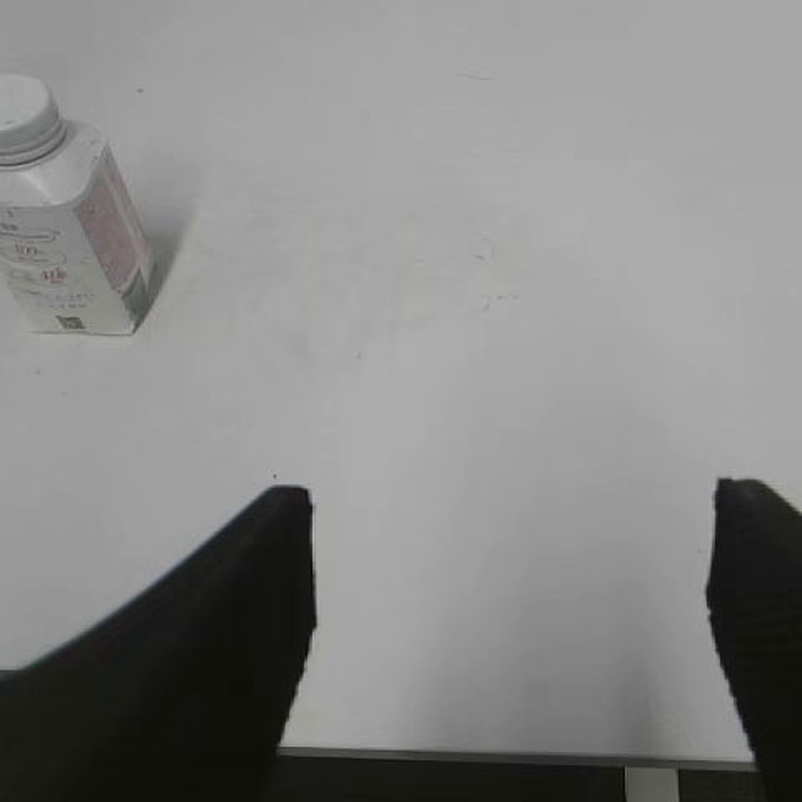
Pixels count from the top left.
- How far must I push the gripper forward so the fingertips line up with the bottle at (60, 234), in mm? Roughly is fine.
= 268
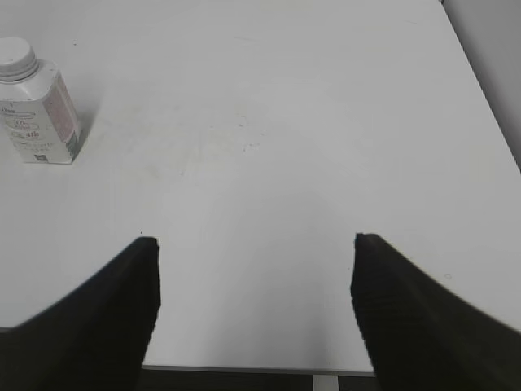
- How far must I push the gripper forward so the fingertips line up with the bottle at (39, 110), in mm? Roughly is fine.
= 266
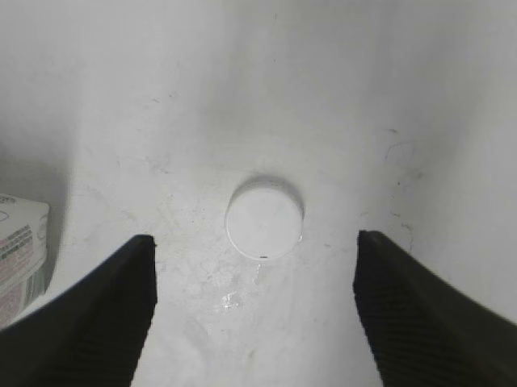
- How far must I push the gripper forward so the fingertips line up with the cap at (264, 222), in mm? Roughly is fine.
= 75
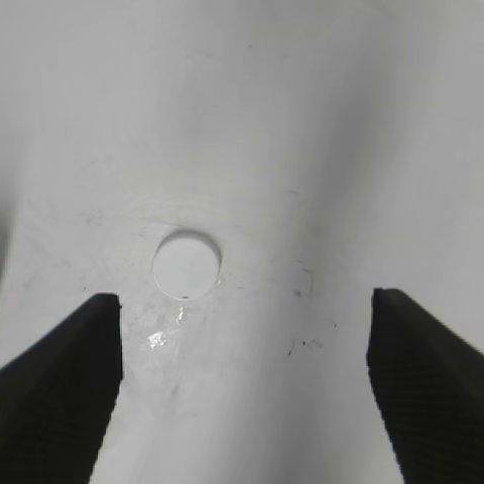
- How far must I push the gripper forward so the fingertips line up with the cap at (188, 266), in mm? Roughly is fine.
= 160
